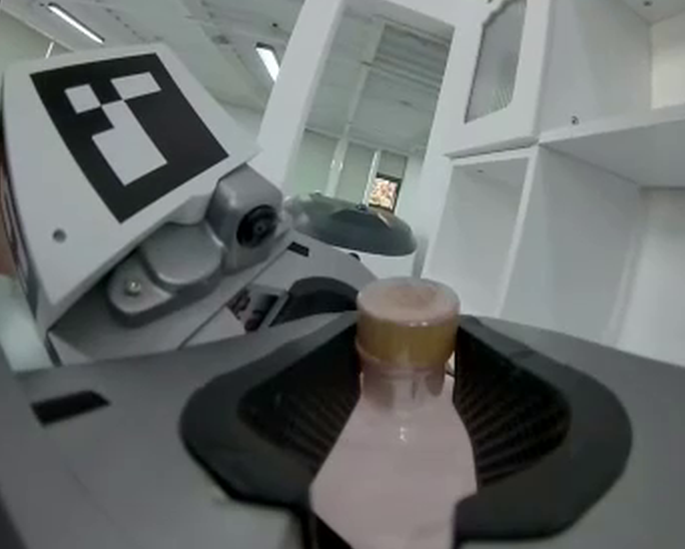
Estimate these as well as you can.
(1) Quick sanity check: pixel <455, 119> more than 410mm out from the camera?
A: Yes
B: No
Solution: A
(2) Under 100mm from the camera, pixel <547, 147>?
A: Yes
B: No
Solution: B
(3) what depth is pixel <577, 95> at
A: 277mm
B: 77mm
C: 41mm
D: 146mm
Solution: A
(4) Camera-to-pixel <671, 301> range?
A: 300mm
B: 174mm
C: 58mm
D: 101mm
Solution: A
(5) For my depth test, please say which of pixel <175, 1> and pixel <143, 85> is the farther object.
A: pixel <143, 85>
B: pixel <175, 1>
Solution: B
